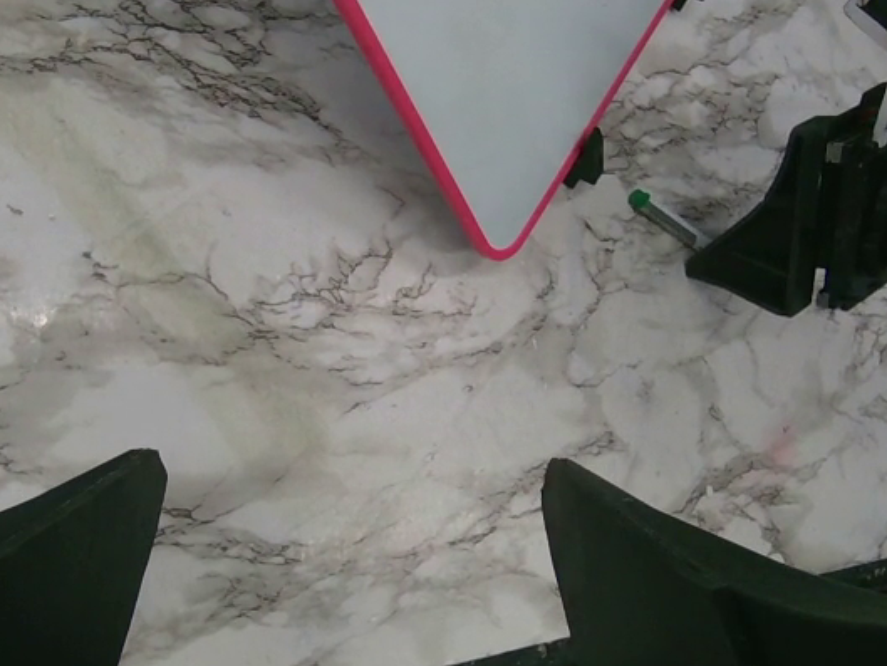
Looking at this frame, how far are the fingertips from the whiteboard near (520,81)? Approximately 0.239 metres
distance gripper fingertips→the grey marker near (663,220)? Approximately 0.348 metres
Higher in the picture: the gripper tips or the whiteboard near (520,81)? The whiteboard near (520,81)
